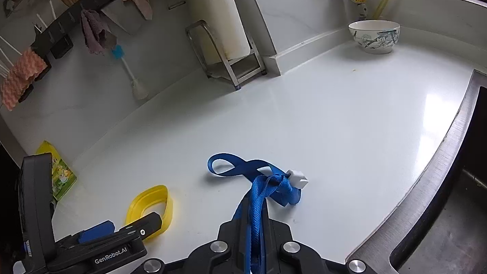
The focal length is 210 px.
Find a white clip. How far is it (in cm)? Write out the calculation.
Location: (298, 181)
Opposite edges: (290, 169), (303, 188)
Size in the image = √((303 - 290)² + (188 - 169)²) = 23 px
True size ≈ 2.0 cm
Distance from the camera = focal length · true size / size in the image = 210 · 2.0 / 23 = 18.3 cm
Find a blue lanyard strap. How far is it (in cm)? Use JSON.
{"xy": [258, 193], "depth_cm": 11.8}
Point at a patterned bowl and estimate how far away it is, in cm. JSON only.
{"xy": [375, 36], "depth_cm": 29.9}
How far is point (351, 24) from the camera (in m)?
0.357
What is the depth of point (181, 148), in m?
0.336
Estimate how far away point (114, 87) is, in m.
0.477
